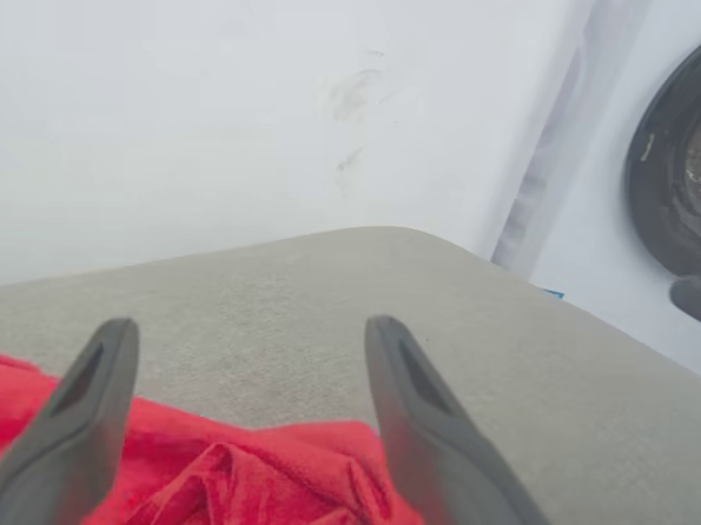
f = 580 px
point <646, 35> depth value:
0.757 metres
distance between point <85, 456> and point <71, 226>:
0.551 metres
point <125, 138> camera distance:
0.563 metres
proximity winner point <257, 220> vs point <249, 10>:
Point <249, 10>
